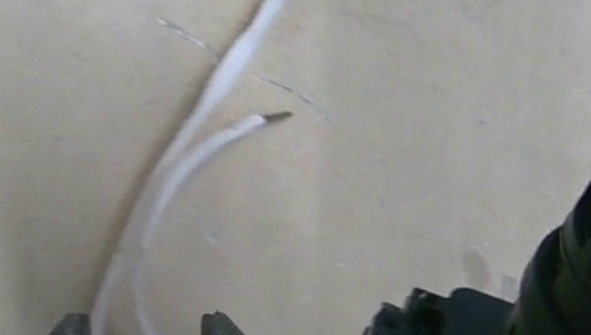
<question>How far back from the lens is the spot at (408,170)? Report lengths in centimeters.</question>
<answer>29.0 centimeters.</answer>
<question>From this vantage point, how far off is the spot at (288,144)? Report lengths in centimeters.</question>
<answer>25.5 centimeters.</answer>
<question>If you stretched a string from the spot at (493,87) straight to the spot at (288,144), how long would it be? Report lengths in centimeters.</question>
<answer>10.7 centimeters.</answer>
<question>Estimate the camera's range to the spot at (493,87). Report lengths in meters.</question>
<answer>0.318 meters.</answer>
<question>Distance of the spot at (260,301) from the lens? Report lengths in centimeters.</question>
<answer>24.9 centimeters.</answer>
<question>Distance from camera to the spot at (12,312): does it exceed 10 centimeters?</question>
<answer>Yes.</answer>
